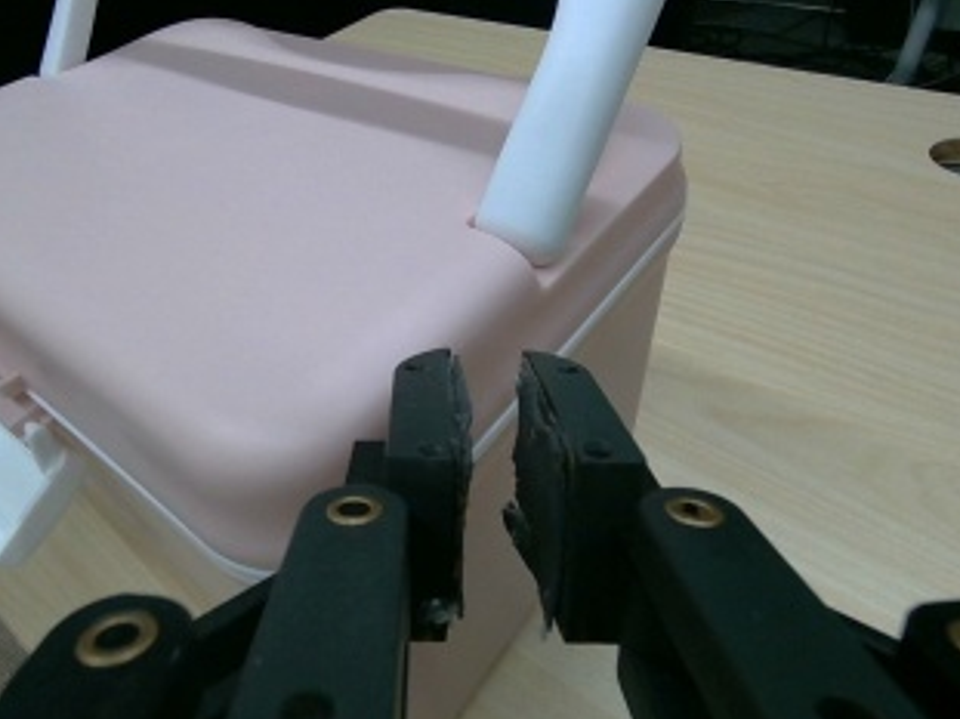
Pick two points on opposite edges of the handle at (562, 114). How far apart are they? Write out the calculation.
True size ≈ 1.7 cm
Edges: (525, 100), (608, 133)
Size in the image = √((608 - 525)² + (133 - 100)²) = 89 px
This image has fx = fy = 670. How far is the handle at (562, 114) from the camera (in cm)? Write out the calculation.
Depth = focal length · true size / size in the image = 670 · 1.7 / 89 = 12.8 cm
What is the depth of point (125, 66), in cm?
22.1
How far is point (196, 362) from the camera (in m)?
0.097
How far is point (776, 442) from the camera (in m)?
0.275
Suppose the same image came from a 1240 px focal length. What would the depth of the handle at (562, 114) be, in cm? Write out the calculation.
Depth = focal length · true size / size in the image = 1240 · 1.7 / 89 = 23.7 cm
